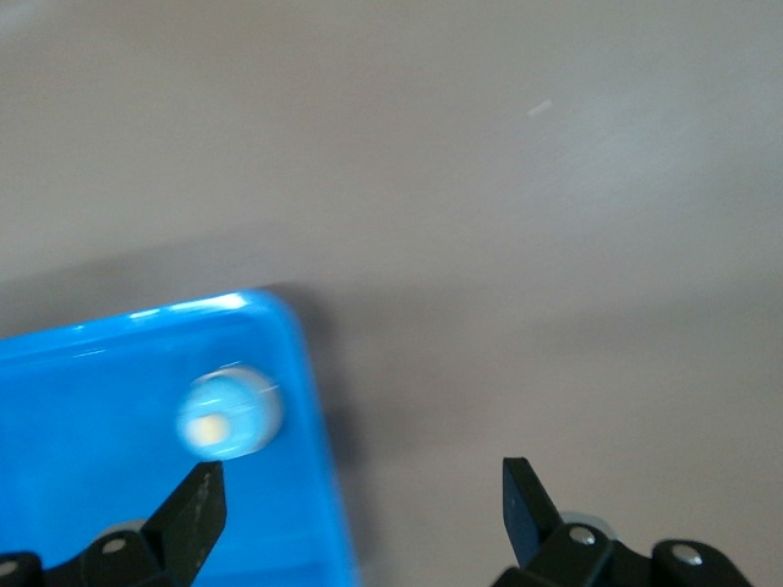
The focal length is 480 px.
- lateral correction for the blue tray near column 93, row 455: 22.3 cm left.
- the blue tray depth: 36.7 cm.
